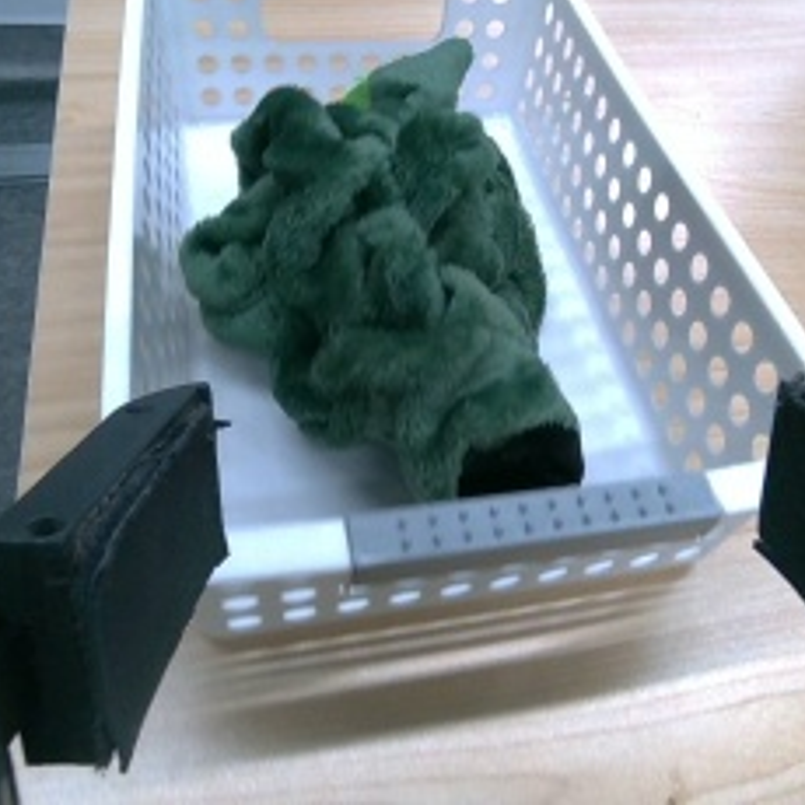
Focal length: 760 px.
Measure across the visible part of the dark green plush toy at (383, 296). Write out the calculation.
Physical size ≈ 11.9 cm
Edges: (225, 341), (538, 253)
Size in the image = √((538 - 225)² + (341 - 253)²) = 325 px
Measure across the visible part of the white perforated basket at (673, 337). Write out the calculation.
Physical size ≈ 17.5 cm
Edges: (110, 301), (782, 301)
Size in the image = 782 - 110 = 672 px
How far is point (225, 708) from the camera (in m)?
0.197
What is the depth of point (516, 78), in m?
0.352
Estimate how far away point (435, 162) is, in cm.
20.1
